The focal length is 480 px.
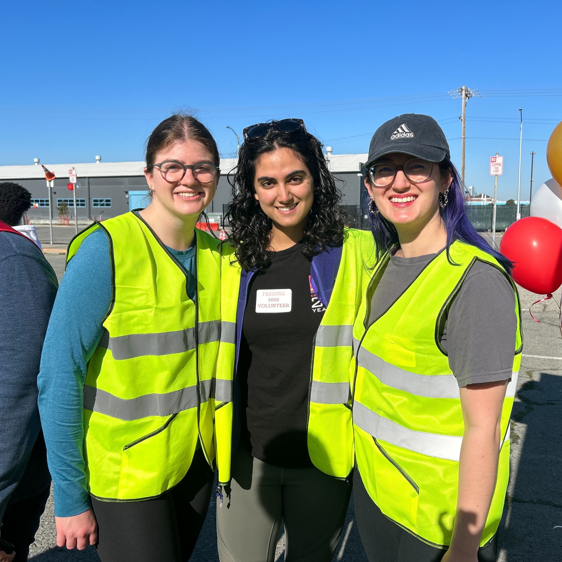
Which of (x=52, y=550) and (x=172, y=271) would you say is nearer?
(x=172, y=271)

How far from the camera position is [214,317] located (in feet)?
7.00

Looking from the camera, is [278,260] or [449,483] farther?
[278,260]

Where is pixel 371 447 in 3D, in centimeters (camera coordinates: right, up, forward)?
(35, -65, 188)

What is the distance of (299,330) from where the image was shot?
2.15 meters

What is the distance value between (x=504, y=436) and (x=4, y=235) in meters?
1.94

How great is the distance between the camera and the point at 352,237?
2.40m

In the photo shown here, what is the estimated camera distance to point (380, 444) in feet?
6.00

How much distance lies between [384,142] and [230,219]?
1.09 m

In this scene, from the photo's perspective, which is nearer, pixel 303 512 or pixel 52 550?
pixel 303 512

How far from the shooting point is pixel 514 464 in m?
3.99

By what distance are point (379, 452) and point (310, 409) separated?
37cm

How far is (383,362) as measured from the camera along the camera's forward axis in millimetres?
1783

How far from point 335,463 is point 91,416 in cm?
103

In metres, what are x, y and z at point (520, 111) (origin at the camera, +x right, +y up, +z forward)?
(5.71, 4.05, 11.48)

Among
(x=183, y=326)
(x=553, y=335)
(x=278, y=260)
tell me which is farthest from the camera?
(x=553, y=335)

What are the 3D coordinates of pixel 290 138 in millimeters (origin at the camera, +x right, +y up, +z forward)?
(43, 682, 2303)

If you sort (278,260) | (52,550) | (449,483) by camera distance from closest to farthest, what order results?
(449,483), (278,260), (52,550)

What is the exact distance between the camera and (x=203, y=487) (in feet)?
7.06

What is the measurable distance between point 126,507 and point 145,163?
55.6 inches

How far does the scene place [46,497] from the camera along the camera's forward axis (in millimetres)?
2188

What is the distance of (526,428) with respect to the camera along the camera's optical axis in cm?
461

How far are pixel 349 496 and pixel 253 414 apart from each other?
24.3 inches
